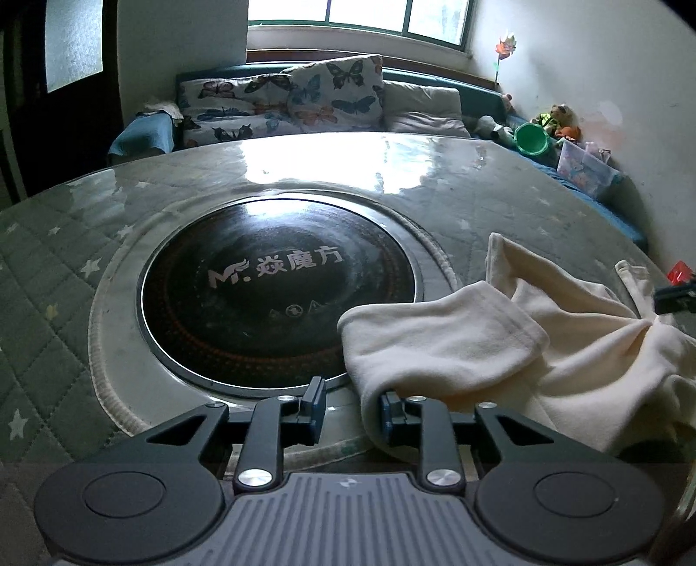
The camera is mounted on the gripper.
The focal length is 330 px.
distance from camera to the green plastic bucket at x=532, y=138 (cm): 175.7
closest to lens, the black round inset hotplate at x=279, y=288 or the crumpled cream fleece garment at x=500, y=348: crumpled cream fleece garment
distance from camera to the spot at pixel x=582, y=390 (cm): 16.4
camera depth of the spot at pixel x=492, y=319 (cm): 19.5
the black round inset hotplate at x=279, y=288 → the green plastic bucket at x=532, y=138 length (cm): 230.7
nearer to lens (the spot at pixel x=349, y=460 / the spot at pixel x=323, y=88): spot at pixel x=349, y=460
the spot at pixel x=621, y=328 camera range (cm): 19.5
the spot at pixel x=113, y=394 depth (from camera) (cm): 16.3
